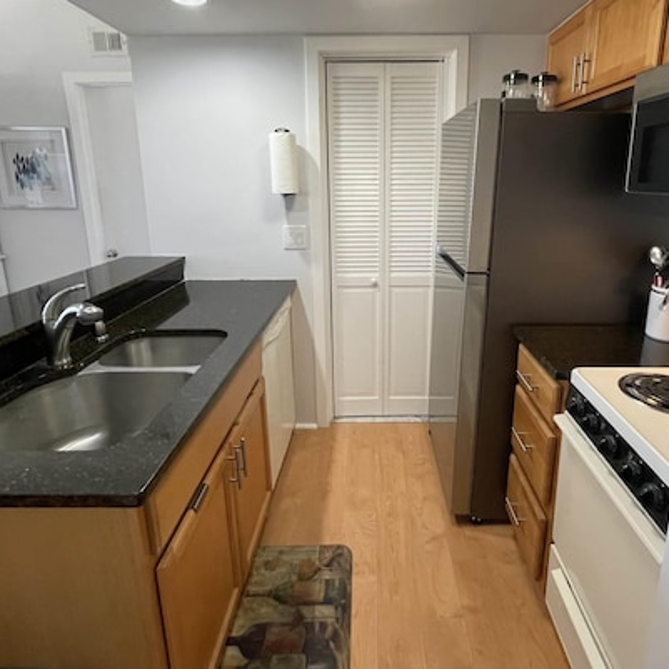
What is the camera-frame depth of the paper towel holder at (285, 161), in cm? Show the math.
Edges: (282, 127), (285, 196)
Physical span across the view ≈ 35.4 cm
Span in pixels = √((285 − 282)² + (196 − 127)²) = 69 px
Focal length ≈ 450 px
Distance = focal length × physical span ÷ span in pixels = 450 × 35.4 ÷ 69 = 230.9 cm
